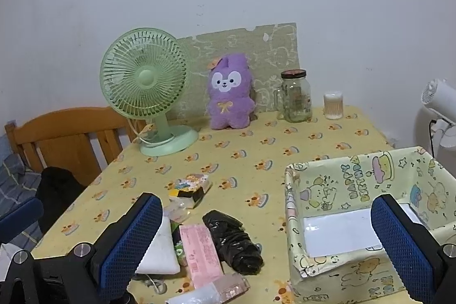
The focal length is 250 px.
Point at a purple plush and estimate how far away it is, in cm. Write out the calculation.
Pixel: (230, 79)
Opposite edges: (229, 54), (232, 127)
Apparent size = sqrt((232 - 229)^2 + (127 - 54)^2) = 73 px
Physical size: about 21.9 cm
Depth = focal length * physical size / apparent size = 250 * 21.9 / 73 = 75.0 cm
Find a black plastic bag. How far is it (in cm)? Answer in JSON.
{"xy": [234, 247], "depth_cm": 27.4}
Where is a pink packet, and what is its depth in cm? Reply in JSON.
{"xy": [205, 268], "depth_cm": 26.2}
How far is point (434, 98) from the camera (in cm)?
62.9
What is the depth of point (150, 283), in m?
0.251
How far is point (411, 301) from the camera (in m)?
0.186
